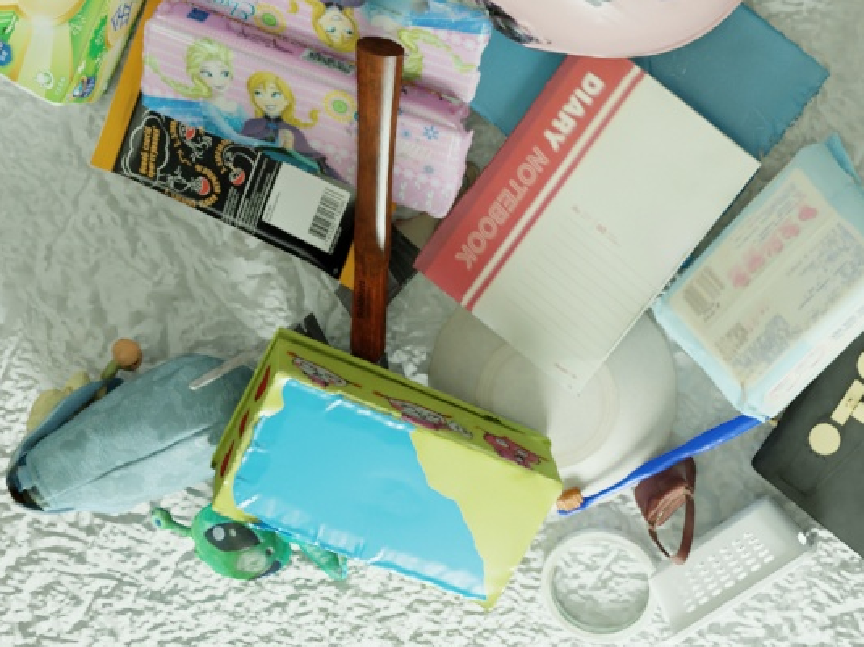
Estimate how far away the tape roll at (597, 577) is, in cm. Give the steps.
Edges: (540, 571), (655, 571)
Physical size ≈ 8.9 cm
Size in pixels = 655 - 540 = 115 px
Focal length ≈ 1480 px
Depth = focal length × physical size / size in pixels = 1480 × 8.9 / 115 = 114.5 cm
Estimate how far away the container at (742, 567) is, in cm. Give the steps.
Edges: (666, 629), (809, 533)
Physical size ≈ 12.7 cm
Size in pixels = √((809 - 666)² + (629 - 533)²) = 172 px
Depth = focal length × physical size / size in pixels = 1480 × 12.7 / 172 = 109.3 cm
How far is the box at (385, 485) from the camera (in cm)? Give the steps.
Edges: (234, 412), (534, 539)
Physical size ≈ 22.8 cm
Size in pixels = √((534 - 234)² + (539 - 412)²) = 326 px
Depth = focal length × physical size / size in pixels = 1480 × 22.8 / 326 = 103.5 cm
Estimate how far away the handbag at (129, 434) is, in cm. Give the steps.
Edges: (7, 473), (234, 410)
Physical size ≈ 17.5 cm
Size in pixels = √((234 - 7)² + (473 - 410)²) = 236 px
Depth = focal length × physical size / size in pixels = 1480 × 17.5 / 236 = 109.7 cm
